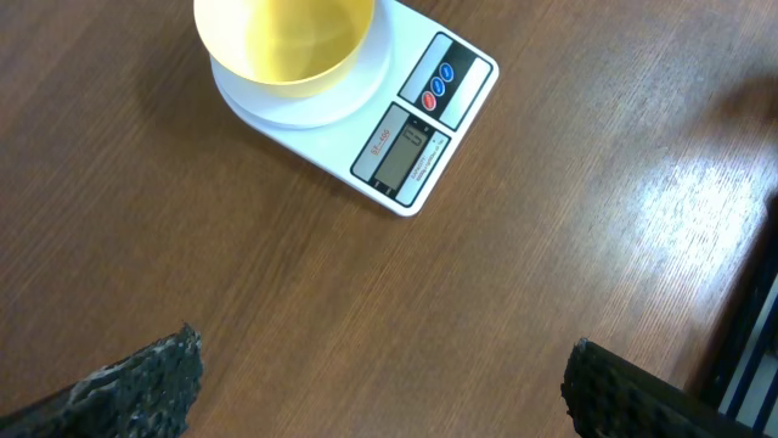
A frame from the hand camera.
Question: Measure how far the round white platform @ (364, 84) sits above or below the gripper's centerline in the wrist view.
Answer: up by 32 millimetres

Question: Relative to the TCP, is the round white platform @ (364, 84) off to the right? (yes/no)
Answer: no

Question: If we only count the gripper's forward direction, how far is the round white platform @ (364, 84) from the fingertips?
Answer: 246 millimetres

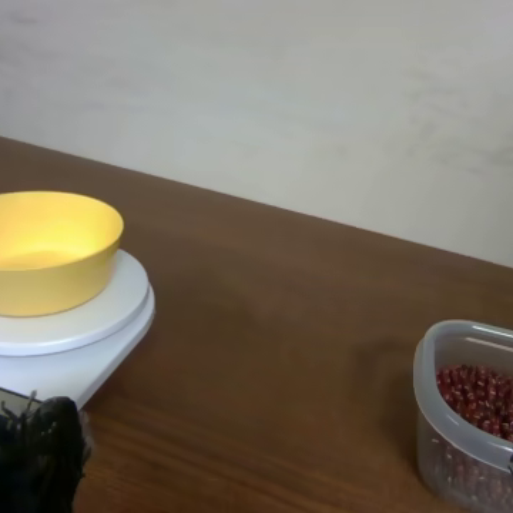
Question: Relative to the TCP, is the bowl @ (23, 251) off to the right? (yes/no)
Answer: no

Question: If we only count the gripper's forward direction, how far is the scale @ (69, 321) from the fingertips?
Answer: 192 millimetres

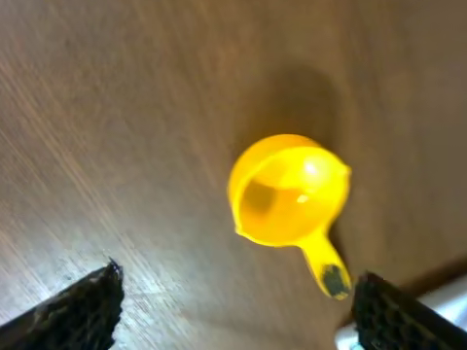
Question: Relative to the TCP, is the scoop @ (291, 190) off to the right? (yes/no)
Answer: yes

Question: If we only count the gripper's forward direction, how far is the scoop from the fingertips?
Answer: 106 millimetres

